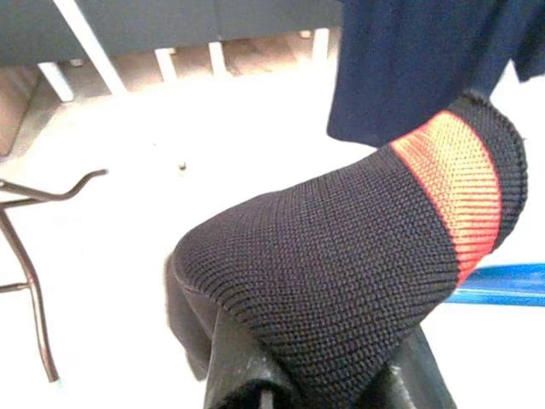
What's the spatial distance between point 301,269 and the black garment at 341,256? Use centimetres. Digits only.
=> 0.8
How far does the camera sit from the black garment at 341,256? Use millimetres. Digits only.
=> 61
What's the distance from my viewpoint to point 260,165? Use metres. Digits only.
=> 1.094
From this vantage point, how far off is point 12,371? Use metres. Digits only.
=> 0.752
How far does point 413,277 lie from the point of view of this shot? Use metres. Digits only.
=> 0.058
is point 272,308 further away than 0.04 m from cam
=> yes
